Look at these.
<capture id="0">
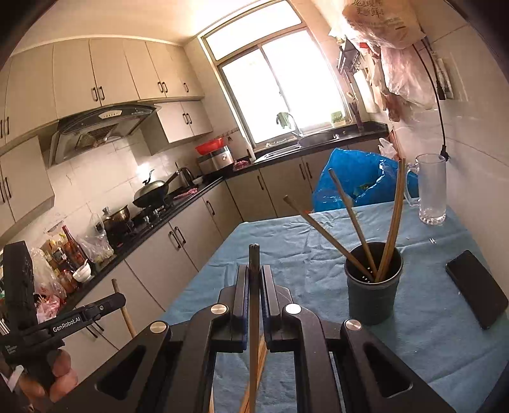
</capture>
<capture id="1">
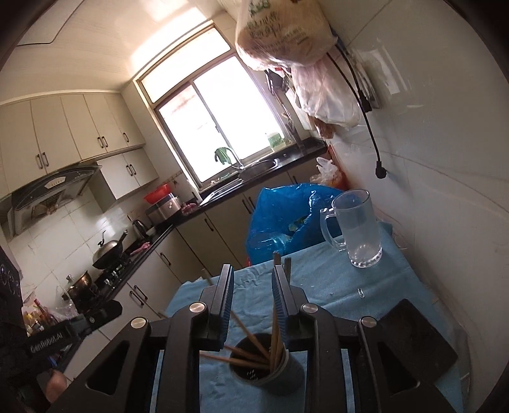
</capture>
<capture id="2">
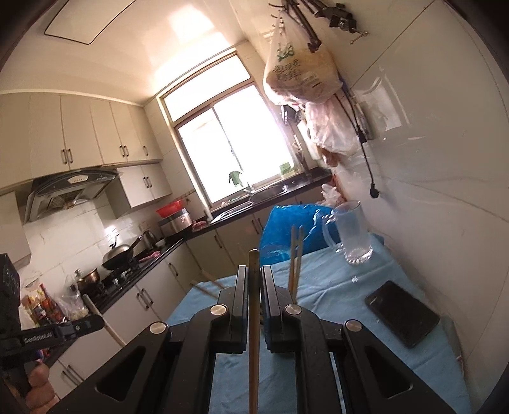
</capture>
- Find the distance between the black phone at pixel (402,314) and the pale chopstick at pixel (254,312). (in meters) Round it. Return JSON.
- {"result_m": 0.31}
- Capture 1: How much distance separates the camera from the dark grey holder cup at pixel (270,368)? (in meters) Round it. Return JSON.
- {"result_m": 0.21}
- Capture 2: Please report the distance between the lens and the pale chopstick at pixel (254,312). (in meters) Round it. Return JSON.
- {"result_m": 0.10}
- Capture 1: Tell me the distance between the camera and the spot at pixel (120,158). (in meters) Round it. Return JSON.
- {"result_m": 1.59}
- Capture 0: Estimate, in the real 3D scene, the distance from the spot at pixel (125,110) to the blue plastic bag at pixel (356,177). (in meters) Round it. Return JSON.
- {"result_m": 1.45}
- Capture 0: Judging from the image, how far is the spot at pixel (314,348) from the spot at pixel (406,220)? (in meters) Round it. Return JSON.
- {"result_m": 0.48}
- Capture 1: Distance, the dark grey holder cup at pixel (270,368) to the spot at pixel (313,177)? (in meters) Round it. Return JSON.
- {"result_m": 1.16}
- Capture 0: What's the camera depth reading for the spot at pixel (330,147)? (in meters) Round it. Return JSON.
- {"result_m": 1.27}
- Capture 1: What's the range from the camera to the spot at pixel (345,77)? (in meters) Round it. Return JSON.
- {"result_m": 0.37}
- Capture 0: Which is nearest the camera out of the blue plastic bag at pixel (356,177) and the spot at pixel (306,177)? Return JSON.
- {"result": "blue plastic bag at pixel (356,177)"}
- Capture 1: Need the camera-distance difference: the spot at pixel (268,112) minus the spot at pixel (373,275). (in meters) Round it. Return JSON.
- {"result_m": 1.41}
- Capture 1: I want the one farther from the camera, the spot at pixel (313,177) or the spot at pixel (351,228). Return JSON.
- {"result": "spot at pixel (313,177)"}
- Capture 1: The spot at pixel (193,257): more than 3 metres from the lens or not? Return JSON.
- {"result": false}
